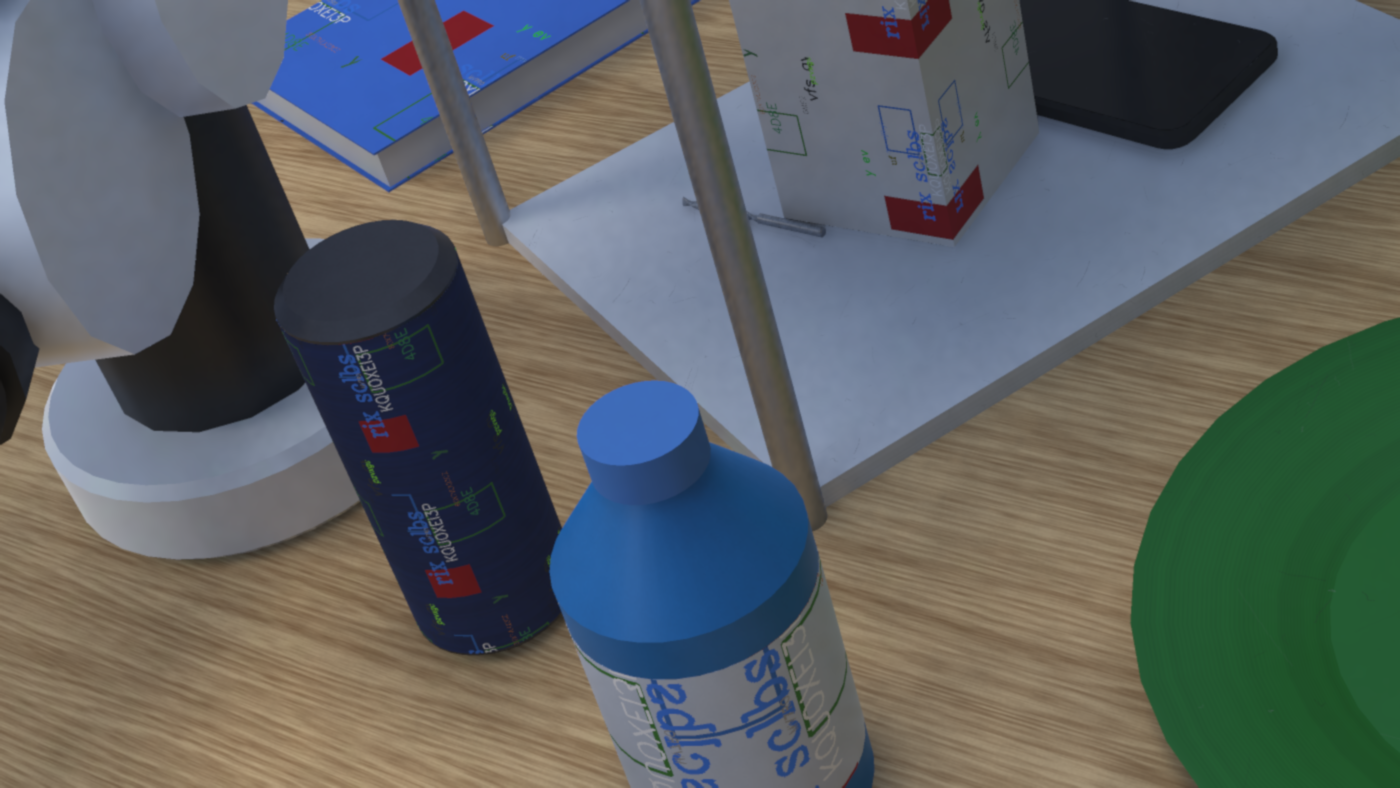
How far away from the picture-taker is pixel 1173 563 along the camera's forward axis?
1.927ft

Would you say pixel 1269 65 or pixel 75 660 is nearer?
pixel 75 660

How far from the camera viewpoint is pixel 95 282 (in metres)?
0.569

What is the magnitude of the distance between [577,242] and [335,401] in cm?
22.3

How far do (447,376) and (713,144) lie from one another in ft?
0.320

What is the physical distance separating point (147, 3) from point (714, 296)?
236 mm

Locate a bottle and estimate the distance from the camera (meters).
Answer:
(703, 608), 0.499 meters

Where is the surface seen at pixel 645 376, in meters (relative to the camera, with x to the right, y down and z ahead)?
(-0.019, -0.006, 0.731)

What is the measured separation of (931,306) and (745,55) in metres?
0.108

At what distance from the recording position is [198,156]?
25.76 inches

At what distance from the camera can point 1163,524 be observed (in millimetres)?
598

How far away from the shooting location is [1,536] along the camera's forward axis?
74.7 cm

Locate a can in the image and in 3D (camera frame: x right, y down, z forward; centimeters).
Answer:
[426,430], at (-7.6, 1.0, 58.3)

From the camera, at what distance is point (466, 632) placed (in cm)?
63.3

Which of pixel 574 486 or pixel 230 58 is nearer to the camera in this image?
pixel 230 58

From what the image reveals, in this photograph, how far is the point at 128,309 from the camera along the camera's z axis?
1.920 ft

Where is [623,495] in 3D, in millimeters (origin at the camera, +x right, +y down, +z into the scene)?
(-18, 24, 495)

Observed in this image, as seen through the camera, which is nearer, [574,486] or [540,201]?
[574,486]

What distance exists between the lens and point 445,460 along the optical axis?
591mm
